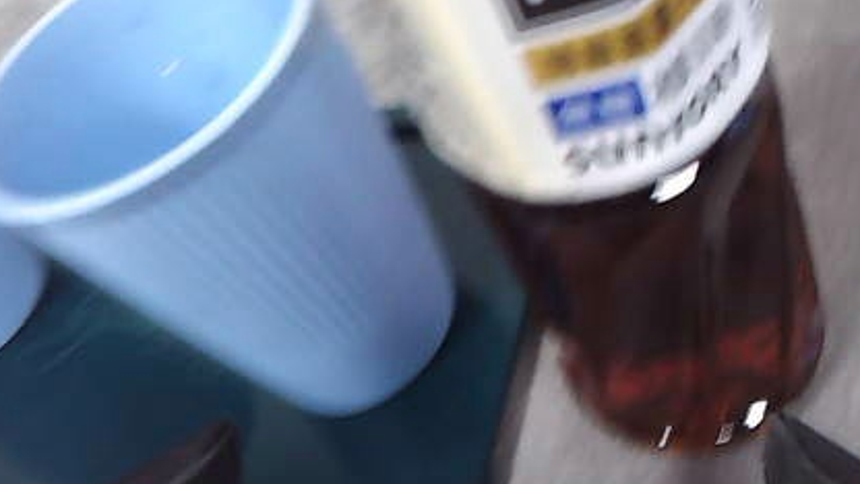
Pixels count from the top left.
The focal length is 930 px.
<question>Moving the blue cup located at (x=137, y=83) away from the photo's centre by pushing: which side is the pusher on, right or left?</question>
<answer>right</answer>
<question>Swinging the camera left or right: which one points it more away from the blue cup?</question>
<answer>right</answer>
